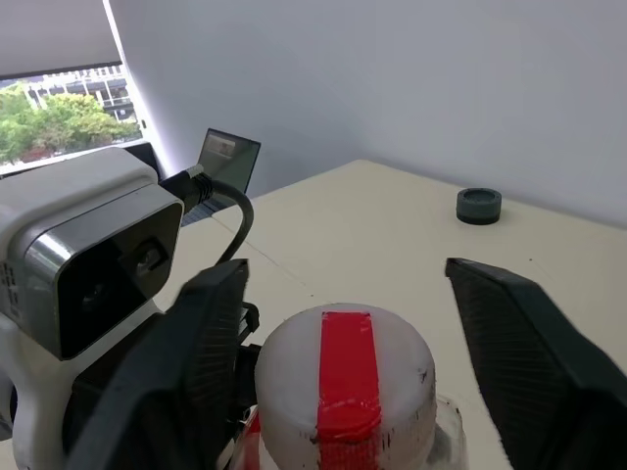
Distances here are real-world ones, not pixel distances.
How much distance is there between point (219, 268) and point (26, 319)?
59 millimetres

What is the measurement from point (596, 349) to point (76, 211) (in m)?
0.117

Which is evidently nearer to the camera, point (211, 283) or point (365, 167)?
point (211, 283)

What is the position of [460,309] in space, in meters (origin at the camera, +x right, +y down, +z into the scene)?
(0.037, 0.018, 0.094)

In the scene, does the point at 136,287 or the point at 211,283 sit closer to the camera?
the point at 211,283

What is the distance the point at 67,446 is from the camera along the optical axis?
0.128 m

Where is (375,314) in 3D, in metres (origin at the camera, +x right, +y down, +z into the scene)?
(0.017, 0.020, 0.097)

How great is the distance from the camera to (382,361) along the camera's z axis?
8.5 cm

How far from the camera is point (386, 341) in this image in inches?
3.54

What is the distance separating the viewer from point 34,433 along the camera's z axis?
0.122m

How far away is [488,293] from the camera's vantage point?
0.082 meters

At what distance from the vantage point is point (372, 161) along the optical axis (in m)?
0.875

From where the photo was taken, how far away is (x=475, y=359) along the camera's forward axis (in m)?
0.086

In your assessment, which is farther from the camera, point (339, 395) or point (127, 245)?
point (127, 245)

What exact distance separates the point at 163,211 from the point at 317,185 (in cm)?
69.4

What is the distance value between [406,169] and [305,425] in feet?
2.604

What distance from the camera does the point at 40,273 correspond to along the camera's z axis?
93mm

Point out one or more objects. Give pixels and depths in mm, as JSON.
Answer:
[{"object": "red-striped cap", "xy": [345, 382], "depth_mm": 79}]
